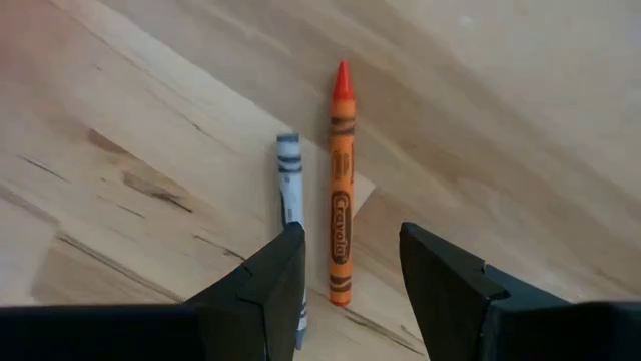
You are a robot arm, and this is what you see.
The grey crayon at 290,187 has a depth from the camera of 12 centimeters.
To grasp the grey crayon at 290,187, the jaws have to slide left.
To face the red-orange crayon at 342,187 head-on, the hand should translate 1 centimeter to the left and 1 centimeter up.
